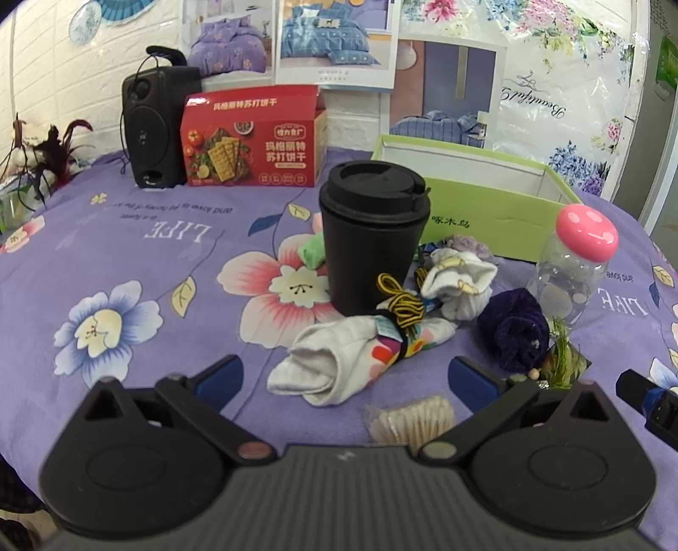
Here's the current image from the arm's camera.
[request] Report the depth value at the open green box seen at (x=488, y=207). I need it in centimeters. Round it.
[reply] 33
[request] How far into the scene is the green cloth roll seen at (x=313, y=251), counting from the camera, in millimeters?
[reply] 330
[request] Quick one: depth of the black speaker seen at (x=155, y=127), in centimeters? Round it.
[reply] 42
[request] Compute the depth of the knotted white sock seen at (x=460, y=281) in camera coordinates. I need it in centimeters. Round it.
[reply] 22
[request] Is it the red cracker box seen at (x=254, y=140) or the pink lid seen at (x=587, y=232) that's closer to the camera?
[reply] pink lid
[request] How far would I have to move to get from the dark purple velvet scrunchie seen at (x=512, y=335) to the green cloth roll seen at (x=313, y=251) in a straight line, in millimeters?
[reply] 211
